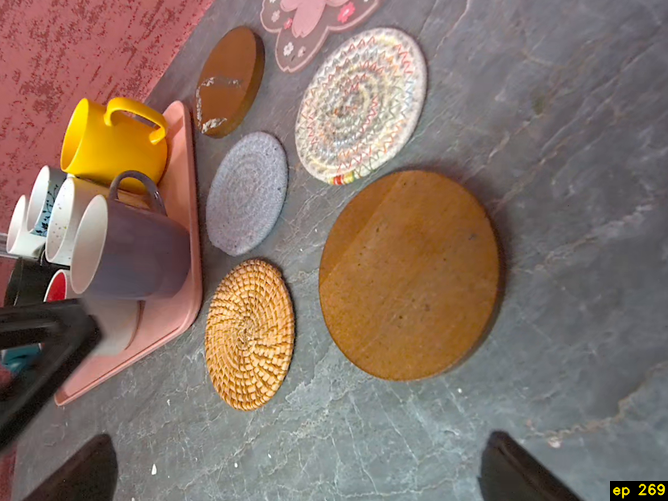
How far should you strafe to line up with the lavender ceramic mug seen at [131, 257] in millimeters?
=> 140 mm left
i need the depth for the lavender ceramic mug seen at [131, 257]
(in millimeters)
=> 342 mm
